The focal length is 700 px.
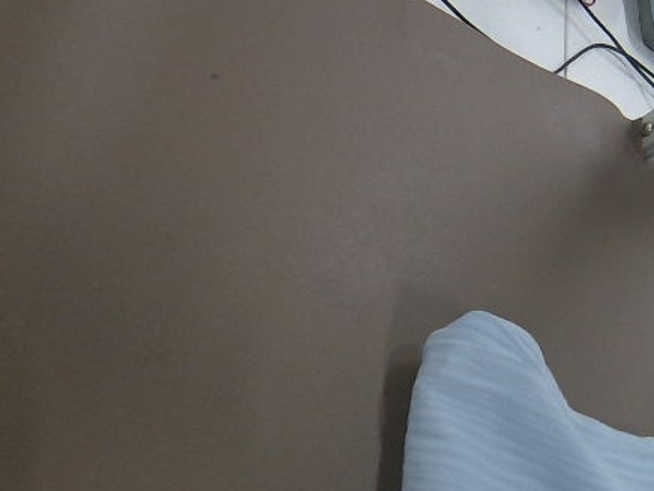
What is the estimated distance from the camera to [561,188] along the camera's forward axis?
37.0cm

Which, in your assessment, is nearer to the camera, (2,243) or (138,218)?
(2,243)

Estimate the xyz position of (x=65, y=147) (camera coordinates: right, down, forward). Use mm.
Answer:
(-92, -34, 253)

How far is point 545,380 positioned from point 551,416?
0.014 metres

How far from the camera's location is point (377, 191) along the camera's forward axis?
31.1 centimetres

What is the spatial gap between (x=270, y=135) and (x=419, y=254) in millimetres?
82

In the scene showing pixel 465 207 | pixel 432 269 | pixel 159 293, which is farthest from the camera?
pixel 465 207

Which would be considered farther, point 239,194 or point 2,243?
point 239,194

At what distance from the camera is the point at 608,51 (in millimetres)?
654

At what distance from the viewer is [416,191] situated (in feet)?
1.055

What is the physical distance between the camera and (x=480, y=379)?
267 millimetres

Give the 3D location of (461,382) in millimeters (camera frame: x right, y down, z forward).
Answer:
(52, 53, 265)

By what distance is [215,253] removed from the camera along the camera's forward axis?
0.262m

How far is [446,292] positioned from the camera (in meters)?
0.305

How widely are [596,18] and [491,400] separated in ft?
1.718

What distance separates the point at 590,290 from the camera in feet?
1.139

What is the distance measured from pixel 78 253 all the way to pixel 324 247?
0.095 meters

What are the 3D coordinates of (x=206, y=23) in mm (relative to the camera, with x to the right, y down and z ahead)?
(-52, -95, 307)

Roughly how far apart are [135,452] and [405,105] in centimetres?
20.6

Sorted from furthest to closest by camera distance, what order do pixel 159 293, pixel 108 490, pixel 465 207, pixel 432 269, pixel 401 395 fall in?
1. pixel 465 207
2. pixel 432 269
3. pixel 401 395
4. pixel 159 293
5. pixel 108 490

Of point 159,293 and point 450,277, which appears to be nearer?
point 159,293

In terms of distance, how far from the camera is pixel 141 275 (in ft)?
0.805

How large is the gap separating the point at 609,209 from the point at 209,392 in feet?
0.829
